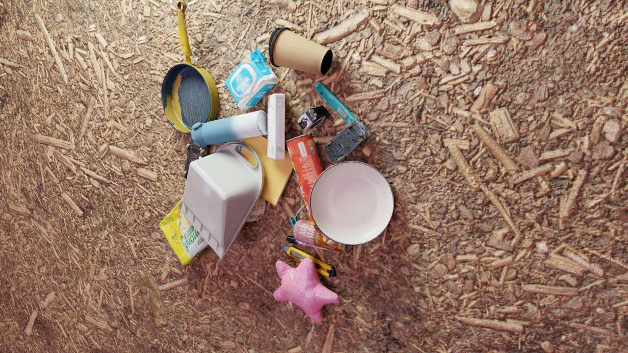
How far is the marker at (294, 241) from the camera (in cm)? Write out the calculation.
Opposite edges: (288, 235), (326, 249)
Physical size parallel to the image plane ≈ 10.7 cm
Apparent size = √((326 - 288)² + (249 - 235)²) = 40 px
Focal length ≈ 450 px
Depth = focal length × physical size / apparent size = 450 × 10.7 / 40 = 120.4 cm
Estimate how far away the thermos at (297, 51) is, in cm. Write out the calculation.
Opposite edges: (269, 44), (332, 56)
Physical size parallel to the image plane ≈ 15.0 cm
Apparent size = √((332 - 269)² + (56 - 44)²) = 64 px
Depth = focal length × physical size / apparent size = 450 × 15.0 / 64 = 105.5 cm
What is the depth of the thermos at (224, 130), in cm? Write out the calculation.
Opposite edges: (191, 136), (267, 121)
Physical size parallel to the image plane ≈ 20.4 cm
Apparent size = √((267 - 191)² + (136 - 121)²) = 77 px
Depth = focal length × physical size / apparent size = 450 × 20.4 / 77 = 119.2 cm
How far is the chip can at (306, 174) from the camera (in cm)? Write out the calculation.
Opposite edges: (287, 140), (313, 223)
Physical size parallel to the image plane ≈ 21.2 cm
Apparent size = √((313 - 287)² + (223 - 140)²) = 87 px
Depth = focal length × physical size / apparent size = 450 × 21.2 / 87 = 109.7 cm
